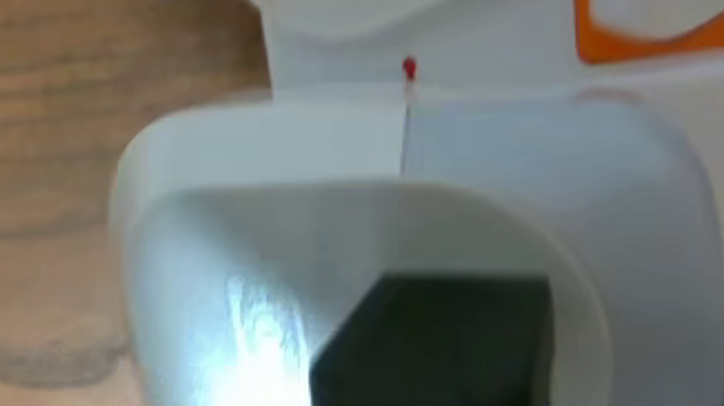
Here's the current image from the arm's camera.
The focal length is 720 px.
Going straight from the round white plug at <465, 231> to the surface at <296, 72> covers 4 cm.
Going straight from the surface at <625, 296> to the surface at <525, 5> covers 4 cm.
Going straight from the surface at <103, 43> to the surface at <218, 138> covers 7 cm.
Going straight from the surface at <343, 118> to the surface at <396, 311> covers 2 cm.
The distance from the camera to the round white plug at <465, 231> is 7 cm.
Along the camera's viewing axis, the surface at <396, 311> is 6 cm out.
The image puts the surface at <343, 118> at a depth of 8 cm.
